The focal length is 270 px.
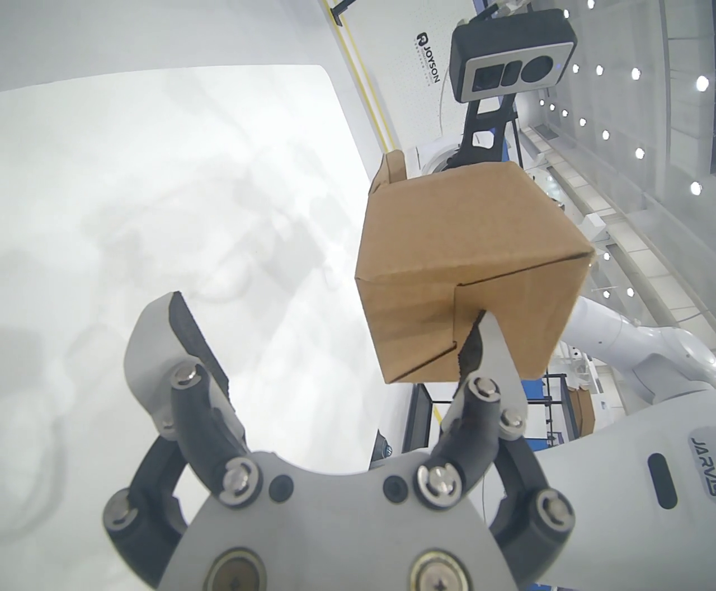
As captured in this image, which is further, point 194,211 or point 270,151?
point 270,151

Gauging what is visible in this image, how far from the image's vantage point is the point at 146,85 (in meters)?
0.22

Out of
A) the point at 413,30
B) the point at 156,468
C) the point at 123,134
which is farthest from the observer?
the point at 413,30

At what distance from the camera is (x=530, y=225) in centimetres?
9.8

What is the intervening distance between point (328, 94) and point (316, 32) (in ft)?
6.94

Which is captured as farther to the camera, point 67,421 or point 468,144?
point 468,144

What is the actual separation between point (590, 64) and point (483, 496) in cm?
700.6

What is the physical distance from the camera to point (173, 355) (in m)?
0.08

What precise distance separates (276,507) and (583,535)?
0.52m

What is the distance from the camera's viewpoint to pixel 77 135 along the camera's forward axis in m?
0.17

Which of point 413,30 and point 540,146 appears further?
point 540,146

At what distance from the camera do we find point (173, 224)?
0.751ft

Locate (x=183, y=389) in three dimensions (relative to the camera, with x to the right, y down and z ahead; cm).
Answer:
(-4.2, 2.4, 6.9)

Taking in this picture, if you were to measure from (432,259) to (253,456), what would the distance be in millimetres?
85

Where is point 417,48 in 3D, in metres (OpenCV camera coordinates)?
(0.644, -2.144, 2.158)

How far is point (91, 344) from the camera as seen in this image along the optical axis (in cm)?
16.7

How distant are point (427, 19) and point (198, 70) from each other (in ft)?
9.20

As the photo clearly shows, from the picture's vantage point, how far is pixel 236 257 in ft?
0.93

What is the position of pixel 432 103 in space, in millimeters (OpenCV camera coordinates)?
(833, -1803, 2382)

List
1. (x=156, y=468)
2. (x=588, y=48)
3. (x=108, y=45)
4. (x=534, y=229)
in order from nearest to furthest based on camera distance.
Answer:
(x=156, y=468), (x=534, y=229), (x=108, y=45), (x=588, y=48)

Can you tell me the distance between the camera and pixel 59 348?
152mm

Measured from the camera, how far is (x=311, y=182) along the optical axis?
425mm

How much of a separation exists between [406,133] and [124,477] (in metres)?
3.14
